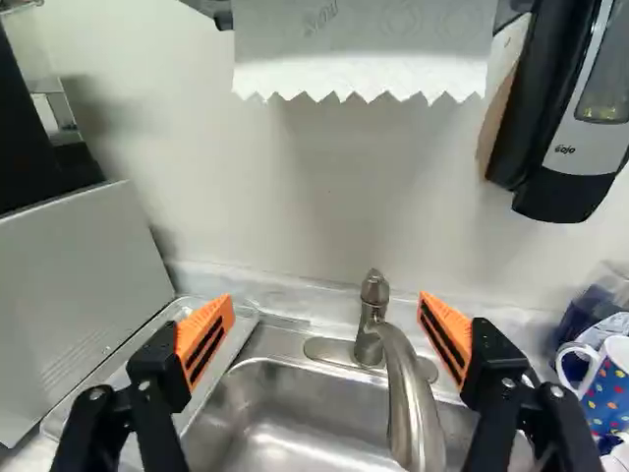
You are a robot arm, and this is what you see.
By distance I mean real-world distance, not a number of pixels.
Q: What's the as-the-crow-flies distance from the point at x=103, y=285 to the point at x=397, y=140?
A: approx. 22.4 in
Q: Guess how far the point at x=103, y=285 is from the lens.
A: approx. 16.6 in
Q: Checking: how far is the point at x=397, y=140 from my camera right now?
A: approx. 14.3 in
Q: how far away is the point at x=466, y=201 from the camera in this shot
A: approx. 15.1 in
